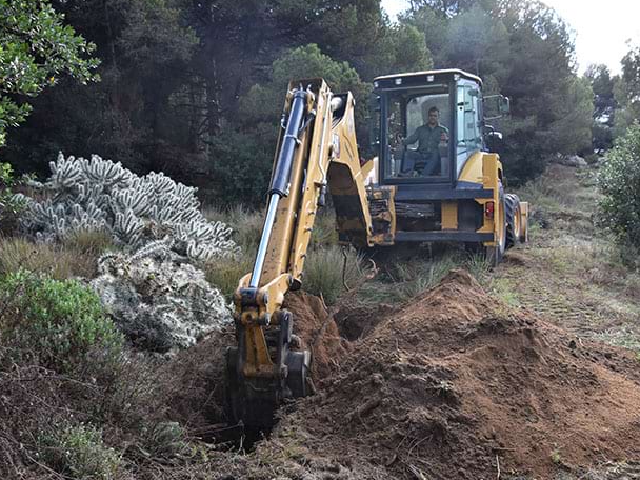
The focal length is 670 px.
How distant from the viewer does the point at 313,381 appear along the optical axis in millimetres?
4903

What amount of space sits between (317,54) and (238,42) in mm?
2943

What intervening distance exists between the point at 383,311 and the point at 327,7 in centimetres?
971

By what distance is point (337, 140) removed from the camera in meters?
6.21

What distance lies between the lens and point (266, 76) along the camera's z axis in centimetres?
1475

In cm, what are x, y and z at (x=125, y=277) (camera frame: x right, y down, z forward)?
(-176, 34, 611)

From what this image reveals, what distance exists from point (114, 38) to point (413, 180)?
6.45 meters

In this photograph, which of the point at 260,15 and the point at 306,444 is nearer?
the point at 306,444

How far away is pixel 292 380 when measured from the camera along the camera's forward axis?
14.7ft

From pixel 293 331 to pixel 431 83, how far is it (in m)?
5.78

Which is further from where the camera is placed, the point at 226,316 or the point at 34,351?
the point at 226,316

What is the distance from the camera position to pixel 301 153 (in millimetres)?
5261

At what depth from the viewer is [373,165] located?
1032cm

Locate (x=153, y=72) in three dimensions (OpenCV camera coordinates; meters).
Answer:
(-3.32, -3.34, 13.43)

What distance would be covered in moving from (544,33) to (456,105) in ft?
51.5

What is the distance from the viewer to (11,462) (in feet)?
9.49

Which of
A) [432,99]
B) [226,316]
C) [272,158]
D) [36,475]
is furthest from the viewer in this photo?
[272,158]

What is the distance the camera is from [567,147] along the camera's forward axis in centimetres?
2277

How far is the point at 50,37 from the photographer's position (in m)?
4.71

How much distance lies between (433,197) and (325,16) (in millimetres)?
6617

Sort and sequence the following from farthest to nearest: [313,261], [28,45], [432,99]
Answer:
1. [432,99]
2. [313,261]
3. [28,45]

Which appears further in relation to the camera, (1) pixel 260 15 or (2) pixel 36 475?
(1) pixel 260 15

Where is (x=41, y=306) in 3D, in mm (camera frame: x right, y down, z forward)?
(-1727, 415, 4197)
